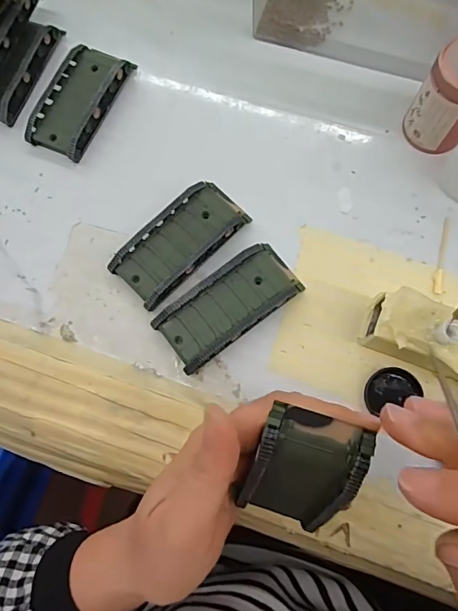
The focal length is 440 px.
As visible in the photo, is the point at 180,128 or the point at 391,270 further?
the point at 180,128

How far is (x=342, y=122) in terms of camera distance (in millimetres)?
338

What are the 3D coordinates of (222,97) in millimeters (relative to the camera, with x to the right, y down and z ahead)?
(-5, -165, 346)

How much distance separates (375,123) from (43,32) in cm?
27.1

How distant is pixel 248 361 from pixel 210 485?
124 mm

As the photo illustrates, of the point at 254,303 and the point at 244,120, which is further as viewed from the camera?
the point at 244,120

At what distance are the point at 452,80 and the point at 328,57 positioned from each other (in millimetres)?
120

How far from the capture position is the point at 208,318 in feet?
0.95

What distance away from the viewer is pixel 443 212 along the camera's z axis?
31.7 centimetres

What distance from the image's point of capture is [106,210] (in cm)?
32.5

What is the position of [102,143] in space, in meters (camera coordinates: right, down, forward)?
(-0.098, -0.126, 0.340)

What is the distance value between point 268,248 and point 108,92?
0.568 ft

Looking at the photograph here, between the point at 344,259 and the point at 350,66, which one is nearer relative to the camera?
the point at 344,259

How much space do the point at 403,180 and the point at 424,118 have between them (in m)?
0.04

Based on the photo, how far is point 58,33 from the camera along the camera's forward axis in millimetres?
358

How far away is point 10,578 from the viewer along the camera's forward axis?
243 mm

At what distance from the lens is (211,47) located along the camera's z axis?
35.9cm

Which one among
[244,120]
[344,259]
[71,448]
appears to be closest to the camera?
[71,448]

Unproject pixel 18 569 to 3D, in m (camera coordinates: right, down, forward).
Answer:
(-0.119, 0.149, 0.247)

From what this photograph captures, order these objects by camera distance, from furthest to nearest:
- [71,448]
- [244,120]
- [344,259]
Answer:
1. [244,120]
2. [344,259]
3. [71,448]

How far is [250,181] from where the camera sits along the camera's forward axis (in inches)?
12.89

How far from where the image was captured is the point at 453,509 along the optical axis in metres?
0.13

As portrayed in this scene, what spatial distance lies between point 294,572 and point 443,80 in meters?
0.38
